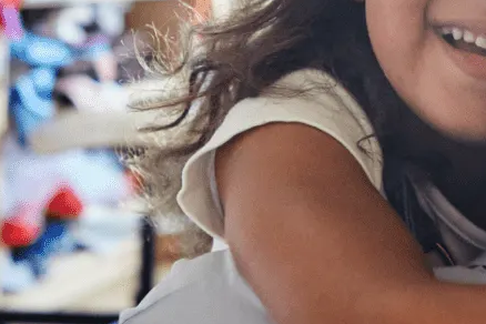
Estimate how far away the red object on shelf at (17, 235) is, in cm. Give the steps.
Edge pixels: (0, 232), (41, 232)
True size ~ 10.6 cm
Size in pixels = 41 - 0 = 41 px
Focal length ~ 1180 px
Distance from the camera = focal length * true size / size in pixels = 1180 * 10.6 / 41 = 305.1 cm
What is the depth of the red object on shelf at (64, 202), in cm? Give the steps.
Edge pixels: (45, 204), (83, 204)
True size ~ 10.2 cm
Size in pixels = 83 - 45 = 38 px
Distance from the camera = focal length * true size / size in pixels = 1180 * 10.2 / 38 = 316.7 cm
